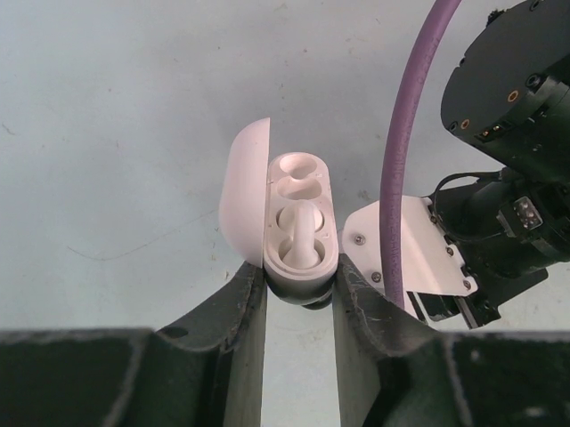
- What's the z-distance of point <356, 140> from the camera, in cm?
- Point <356, 140> sits about 40.1 cm away.
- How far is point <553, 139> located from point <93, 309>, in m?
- roughly 0.347 m
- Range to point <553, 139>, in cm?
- I'd say 13.4 cm.
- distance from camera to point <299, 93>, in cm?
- About 42.0 cm.
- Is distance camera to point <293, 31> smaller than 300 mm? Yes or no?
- No.
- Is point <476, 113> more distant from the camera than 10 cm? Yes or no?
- Yes.
